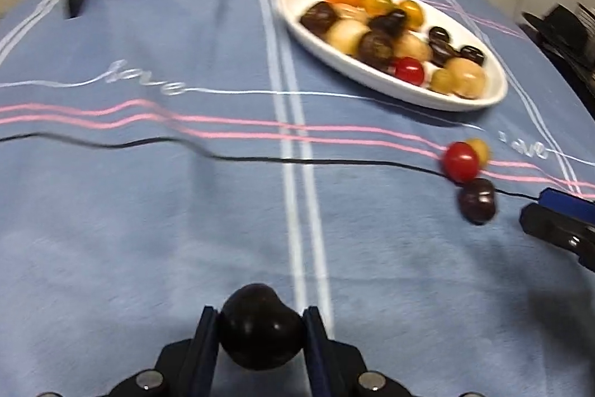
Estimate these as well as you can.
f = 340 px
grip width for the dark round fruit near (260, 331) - 3.0 cm
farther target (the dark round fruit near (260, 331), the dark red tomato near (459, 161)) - The dark red tomato
